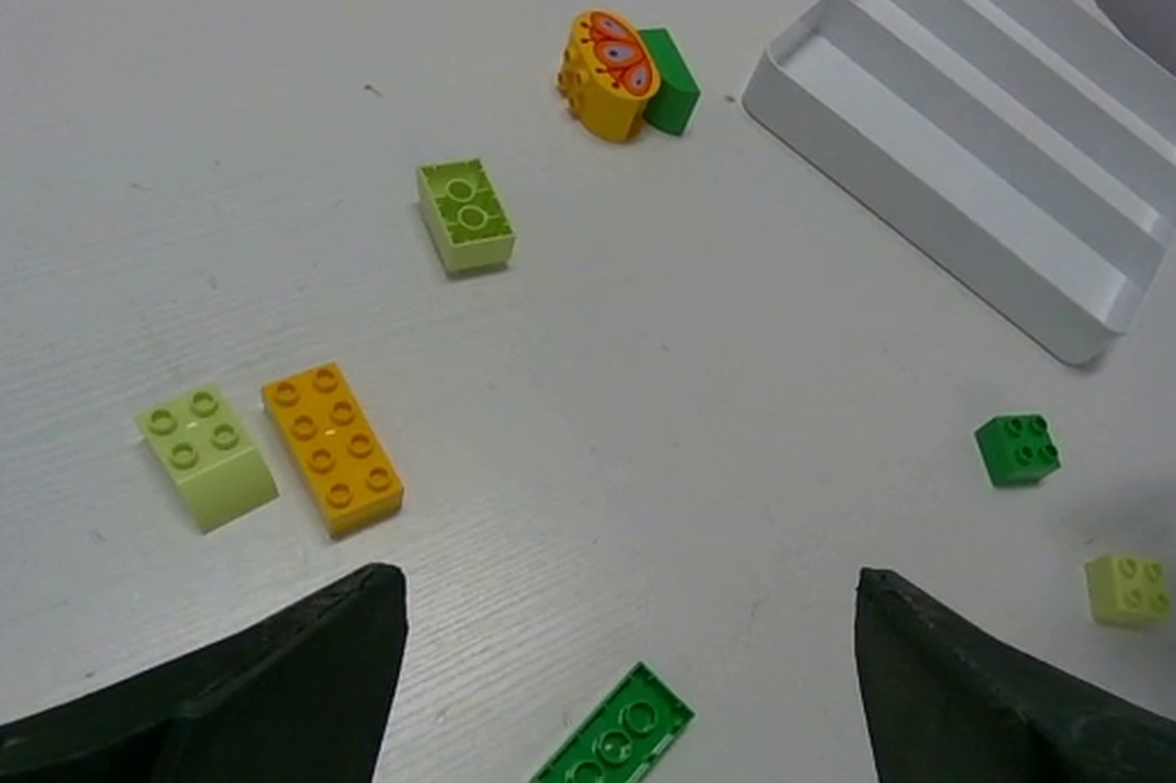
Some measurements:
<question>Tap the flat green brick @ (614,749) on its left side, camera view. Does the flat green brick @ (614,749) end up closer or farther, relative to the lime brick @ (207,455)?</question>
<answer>Farther.</answer>
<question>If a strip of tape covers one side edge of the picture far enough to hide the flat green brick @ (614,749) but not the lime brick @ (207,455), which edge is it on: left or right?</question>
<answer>Right.</answer>
